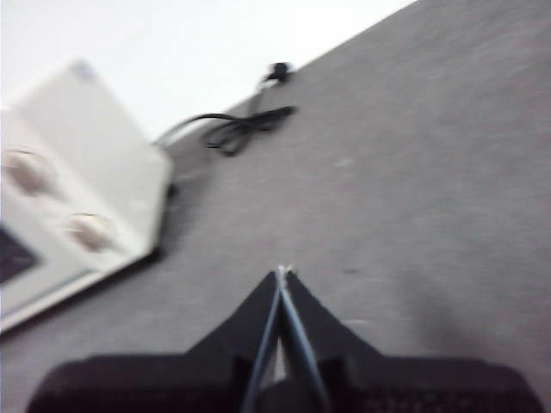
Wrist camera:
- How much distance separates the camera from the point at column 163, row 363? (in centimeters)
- 5.5 cm.
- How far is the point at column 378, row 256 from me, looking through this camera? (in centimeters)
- 28.7 cm.
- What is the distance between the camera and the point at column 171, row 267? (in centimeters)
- 41.3 cm.
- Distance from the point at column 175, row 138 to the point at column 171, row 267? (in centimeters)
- 41.4 cm.
